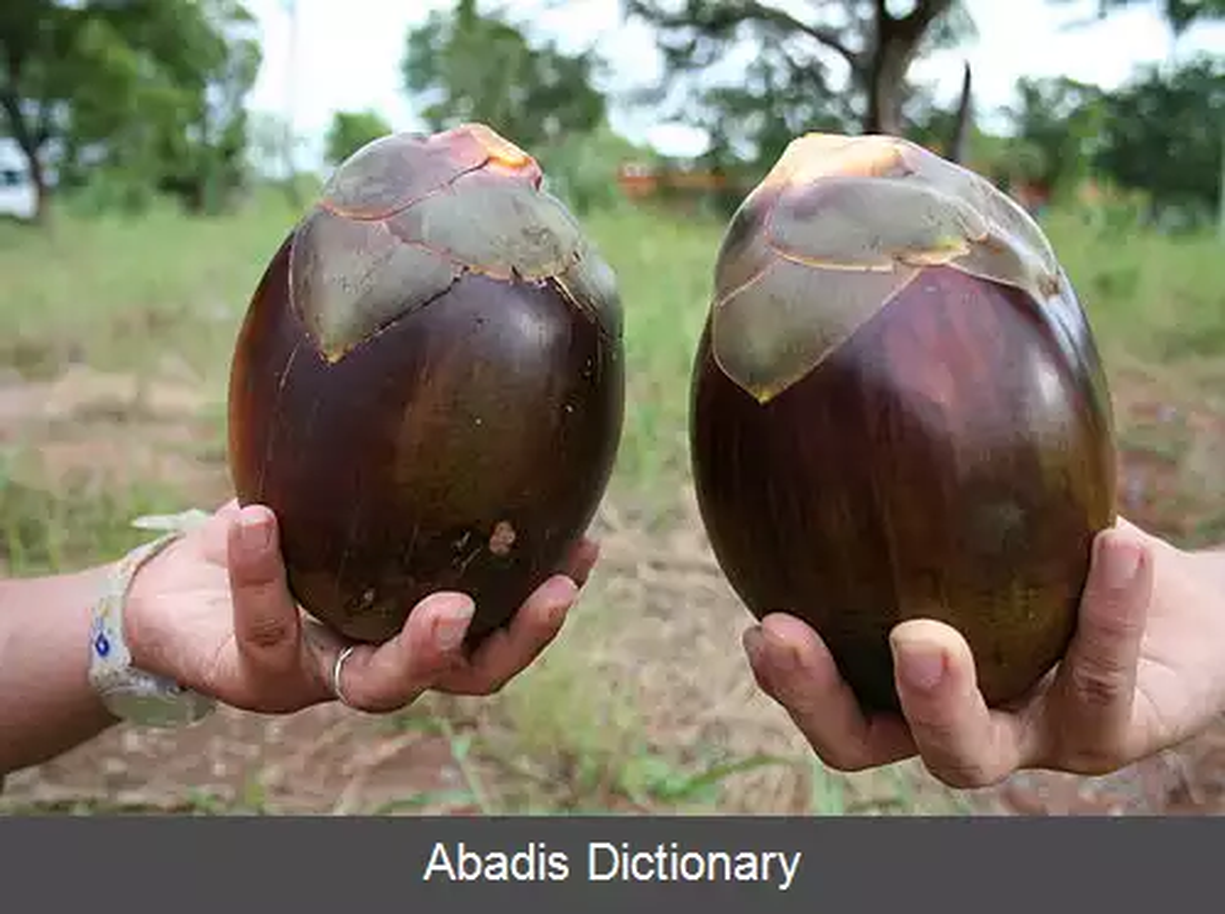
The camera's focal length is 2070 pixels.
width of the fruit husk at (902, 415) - 119 millimeters
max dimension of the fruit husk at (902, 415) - 170 millimeters
